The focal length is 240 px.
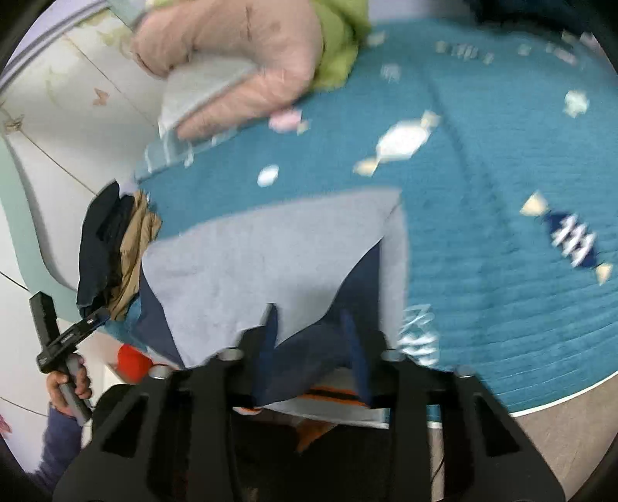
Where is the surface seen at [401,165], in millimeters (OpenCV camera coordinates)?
(128, -120, 297)

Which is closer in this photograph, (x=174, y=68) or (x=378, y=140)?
(x=378, y=140)

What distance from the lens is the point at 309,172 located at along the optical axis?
36.2cm

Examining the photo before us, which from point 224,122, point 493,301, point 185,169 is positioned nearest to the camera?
point 493,301

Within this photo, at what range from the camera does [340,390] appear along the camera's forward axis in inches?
8.33

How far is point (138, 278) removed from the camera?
41.9 cm

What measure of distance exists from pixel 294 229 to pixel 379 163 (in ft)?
0.51

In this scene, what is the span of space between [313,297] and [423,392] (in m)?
0.21

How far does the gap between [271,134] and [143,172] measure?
55.3cm

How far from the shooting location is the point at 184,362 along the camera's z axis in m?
0.29

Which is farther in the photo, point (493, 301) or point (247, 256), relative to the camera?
point (247, 256)

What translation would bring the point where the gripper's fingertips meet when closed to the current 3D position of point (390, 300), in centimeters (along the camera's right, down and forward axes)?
(8.2, 1.3, 10.1)

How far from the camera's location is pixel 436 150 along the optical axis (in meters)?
0.28

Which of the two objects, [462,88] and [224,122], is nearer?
[462,88]

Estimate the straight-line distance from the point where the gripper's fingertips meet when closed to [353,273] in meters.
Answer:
0.13

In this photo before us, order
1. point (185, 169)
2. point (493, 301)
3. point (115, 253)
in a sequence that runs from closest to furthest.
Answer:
1. point (493, 301)
2. point (115, 253)
3. point (185, 169)

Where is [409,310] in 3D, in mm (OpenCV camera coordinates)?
(102, 59, 221)

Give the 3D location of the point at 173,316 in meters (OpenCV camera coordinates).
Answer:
(-0.223, 0.106, 0.335)

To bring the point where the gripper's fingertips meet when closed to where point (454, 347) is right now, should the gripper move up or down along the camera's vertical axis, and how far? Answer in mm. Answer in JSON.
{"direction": "down", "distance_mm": 56}

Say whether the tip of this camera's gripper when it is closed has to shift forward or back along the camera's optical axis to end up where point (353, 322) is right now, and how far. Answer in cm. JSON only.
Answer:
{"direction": "back", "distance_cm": 2.9}

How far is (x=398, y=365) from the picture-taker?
70 millimetres

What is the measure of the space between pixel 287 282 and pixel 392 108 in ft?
1.14

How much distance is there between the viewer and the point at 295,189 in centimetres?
36.0

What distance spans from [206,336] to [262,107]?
47.7cm

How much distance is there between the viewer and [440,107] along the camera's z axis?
1.005 ft

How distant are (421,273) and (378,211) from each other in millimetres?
94

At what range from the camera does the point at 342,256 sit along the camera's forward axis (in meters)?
0.28
